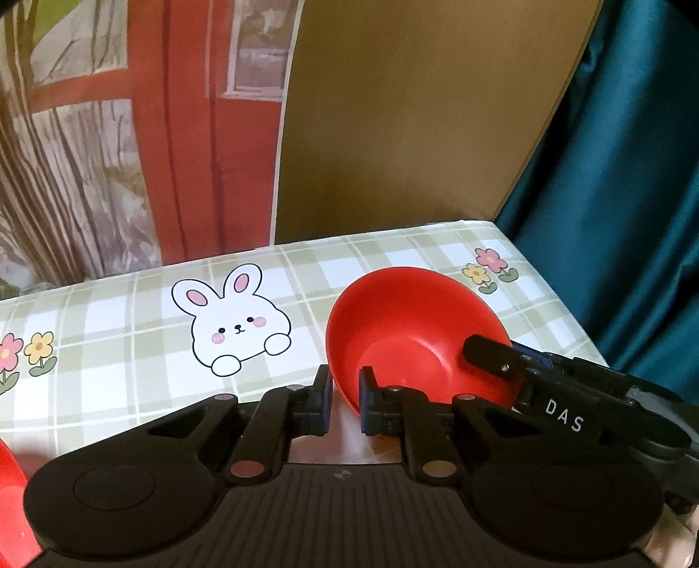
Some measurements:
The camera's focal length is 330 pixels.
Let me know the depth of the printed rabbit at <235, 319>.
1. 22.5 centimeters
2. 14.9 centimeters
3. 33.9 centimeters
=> 1
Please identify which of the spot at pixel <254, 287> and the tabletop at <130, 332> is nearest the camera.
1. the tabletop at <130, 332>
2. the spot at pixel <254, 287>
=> 1
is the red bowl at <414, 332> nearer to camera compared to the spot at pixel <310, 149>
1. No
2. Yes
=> 2
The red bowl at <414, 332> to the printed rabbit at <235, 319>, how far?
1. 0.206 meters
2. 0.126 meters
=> 2
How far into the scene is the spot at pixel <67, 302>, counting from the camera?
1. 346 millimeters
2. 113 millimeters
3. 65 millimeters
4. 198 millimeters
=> 4
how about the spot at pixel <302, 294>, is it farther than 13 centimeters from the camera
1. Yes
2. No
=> 1
